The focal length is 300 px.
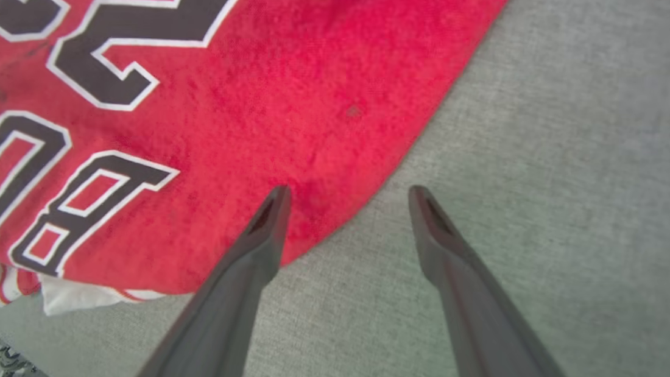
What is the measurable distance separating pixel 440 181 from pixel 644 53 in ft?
0.30

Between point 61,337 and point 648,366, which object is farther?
point 61,337

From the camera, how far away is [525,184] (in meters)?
0.11

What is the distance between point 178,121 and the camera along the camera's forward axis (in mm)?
127

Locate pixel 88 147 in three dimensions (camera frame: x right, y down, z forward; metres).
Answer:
(-0.099, -0.017, 0.119)

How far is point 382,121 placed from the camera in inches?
4.50

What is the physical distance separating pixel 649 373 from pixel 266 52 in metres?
0.19

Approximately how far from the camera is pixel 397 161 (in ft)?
0.38

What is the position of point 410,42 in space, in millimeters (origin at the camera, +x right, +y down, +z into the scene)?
(29, -56, 111)

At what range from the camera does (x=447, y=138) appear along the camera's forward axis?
0.11 metres

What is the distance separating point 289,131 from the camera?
0.12 metres

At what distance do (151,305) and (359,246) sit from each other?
107 mm

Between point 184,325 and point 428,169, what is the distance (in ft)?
0.30

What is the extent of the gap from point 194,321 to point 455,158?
9.9 cm

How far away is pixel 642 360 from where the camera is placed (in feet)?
0.33

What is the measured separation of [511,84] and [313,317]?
12.3 cm

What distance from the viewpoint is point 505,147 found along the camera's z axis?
11.0 centimetres

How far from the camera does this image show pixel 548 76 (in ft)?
0.35

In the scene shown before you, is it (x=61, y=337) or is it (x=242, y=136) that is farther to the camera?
(x=61, y=337)

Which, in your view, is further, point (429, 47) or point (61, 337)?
point (61, 337)

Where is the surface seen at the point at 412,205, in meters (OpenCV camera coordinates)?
(0.026, 0.006, 0.099)
